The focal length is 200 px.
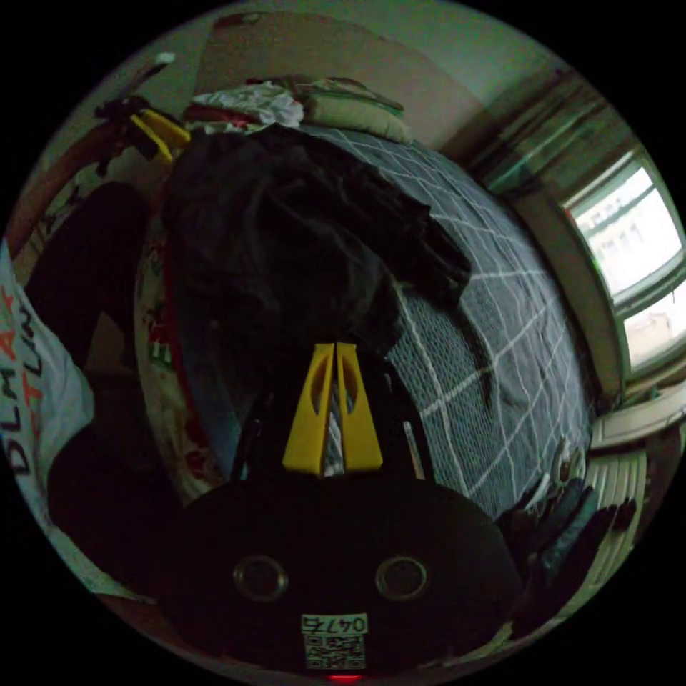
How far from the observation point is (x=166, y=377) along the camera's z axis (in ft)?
0.508

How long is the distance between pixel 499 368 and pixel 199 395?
1.651 feet

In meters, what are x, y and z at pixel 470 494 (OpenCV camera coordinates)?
(0.212, 0.249, 0.248)

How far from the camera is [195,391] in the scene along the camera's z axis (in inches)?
6.44

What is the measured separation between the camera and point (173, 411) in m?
0.152

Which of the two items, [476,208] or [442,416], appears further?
[476,208]

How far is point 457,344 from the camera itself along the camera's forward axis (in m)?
0.310

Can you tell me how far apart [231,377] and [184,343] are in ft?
0.209

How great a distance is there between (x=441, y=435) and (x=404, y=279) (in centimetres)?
24.2

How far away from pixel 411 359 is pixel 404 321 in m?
0.054

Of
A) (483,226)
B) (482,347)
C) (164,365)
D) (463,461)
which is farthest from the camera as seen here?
(483,226)

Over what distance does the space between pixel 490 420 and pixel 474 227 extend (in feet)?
1.920

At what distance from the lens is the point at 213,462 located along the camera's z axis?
6.06 inches

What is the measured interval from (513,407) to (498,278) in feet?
1.177

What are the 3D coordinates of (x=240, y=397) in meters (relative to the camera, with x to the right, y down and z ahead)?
(-0.103, 0.049, 0.179)

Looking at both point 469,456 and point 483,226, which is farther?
point 483,226

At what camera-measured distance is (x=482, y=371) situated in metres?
0.316

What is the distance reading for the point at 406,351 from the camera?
26.5 cm

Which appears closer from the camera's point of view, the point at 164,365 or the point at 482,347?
the point at 164,365

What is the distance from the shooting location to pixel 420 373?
0.264 meters

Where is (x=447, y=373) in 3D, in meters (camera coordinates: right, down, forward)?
(0.157, 0.040, 0.284)

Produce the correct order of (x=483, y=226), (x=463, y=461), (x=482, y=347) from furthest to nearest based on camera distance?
(x=483, y=226), (x=482, y=347), (x=463, y=461)

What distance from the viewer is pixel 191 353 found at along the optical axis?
169mm
